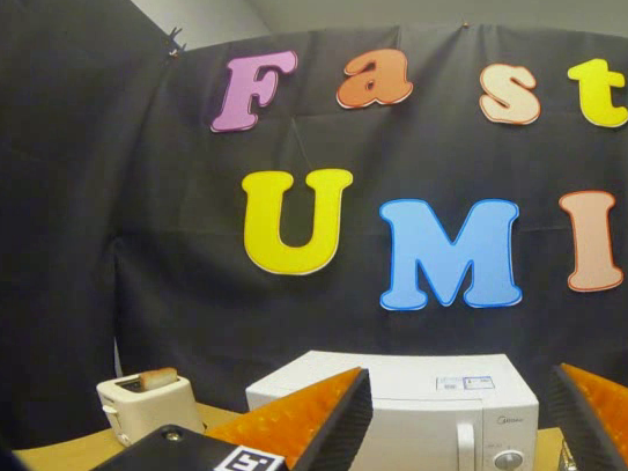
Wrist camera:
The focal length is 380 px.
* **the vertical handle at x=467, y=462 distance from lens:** 380 mm
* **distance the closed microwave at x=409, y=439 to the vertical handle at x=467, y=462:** 84 mm
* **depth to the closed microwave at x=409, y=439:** 414 mm
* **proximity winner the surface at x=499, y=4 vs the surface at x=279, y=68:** the surface at x=279, y=68
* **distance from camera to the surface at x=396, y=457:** 419 mm
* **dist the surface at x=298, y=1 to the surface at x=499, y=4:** 1402 mm
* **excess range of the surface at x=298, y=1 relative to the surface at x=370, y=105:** 1254 mm
